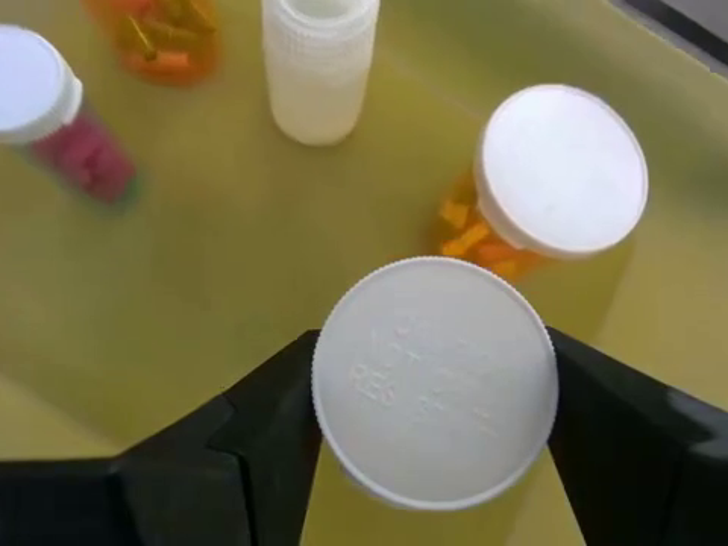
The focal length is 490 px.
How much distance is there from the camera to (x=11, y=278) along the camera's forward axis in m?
0.161

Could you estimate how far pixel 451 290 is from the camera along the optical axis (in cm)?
9.3

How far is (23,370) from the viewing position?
155 millimetres

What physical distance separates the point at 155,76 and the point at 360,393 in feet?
0.478

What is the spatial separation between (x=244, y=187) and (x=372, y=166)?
4.7 cm

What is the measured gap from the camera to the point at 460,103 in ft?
0.629

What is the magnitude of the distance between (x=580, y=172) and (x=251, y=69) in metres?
0.126

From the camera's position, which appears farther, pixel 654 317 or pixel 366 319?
pixel 654 317

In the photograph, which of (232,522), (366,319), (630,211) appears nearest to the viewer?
(232,522)

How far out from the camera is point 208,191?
0.175 m

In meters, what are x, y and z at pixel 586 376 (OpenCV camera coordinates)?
(0.038, 0.018, 0.082)

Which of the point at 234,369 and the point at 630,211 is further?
the point at 234,369

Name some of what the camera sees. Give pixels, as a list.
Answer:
- yellow bin (698,197)

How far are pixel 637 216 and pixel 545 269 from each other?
0.065 metres

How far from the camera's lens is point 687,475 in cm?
5.8

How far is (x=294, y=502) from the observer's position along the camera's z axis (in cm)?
8.2

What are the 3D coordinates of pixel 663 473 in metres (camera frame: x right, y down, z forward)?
(0.040, 0.027, 0.063)

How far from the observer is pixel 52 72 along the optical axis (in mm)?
116
